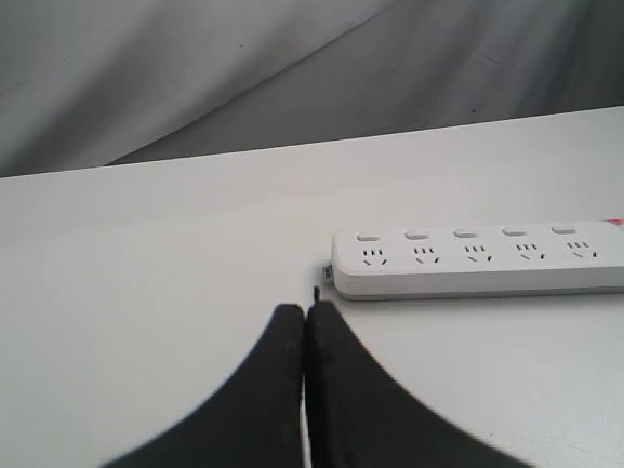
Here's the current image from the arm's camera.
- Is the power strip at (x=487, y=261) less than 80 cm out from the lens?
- yes
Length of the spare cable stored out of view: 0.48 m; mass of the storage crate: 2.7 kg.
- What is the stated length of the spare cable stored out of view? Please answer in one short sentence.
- The spare cable is stated to be 0.48 m long.
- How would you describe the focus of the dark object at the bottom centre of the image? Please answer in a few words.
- Blurred and out of focus
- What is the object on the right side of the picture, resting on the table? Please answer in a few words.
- A white power strip
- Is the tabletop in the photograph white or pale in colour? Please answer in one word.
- Yes
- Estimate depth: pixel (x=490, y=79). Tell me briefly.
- Roughly 118.1 cm.
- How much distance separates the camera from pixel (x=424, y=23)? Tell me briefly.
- 106.2 cm or so.
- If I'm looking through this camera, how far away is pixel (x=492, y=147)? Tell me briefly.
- 70.0 cm.
